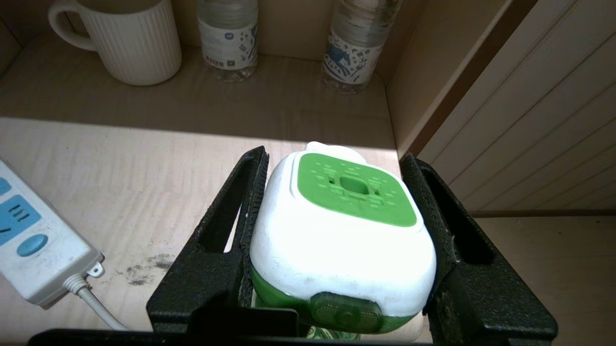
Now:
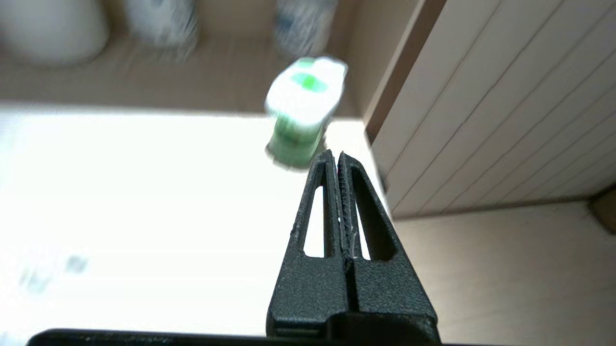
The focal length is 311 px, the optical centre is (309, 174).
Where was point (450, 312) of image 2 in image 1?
hidden
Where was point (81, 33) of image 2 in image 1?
[163, 61]
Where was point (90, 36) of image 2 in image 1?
[169, 62]
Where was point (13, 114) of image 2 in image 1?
[112, 131]
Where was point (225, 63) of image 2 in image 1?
[279, 85]
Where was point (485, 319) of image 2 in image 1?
hidden
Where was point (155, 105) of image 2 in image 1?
[220, 127]
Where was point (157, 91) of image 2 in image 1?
[221, 112]
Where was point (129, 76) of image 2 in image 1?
[198, 97]
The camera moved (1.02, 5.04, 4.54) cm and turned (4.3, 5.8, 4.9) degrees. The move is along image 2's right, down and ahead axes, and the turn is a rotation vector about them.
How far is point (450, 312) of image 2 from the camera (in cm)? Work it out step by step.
Match in image 1: hidden, so can't triangulate
Depth ≈ 103.7 cm
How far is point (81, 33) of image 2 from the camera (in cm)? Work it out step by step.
Match in image 1: (163, 61)
Lens distortion: small
With the camera's turn undone = (163, 61) rotated by (-4.3, -5.8, -4.9) degrees = (118, 96)
Disparity in y = 96 − 33 = 63 px
Pixels from centre = 96 − 174 = -78 px
Depth = (focal length × move down − pixels from centre × move ahead) / disparity = (311 × 5.04 − (-78) × 4.54) / 63 = (1567.44 − (-354.12)) / 63 = 1921.56 / 63 = 30.5 cm
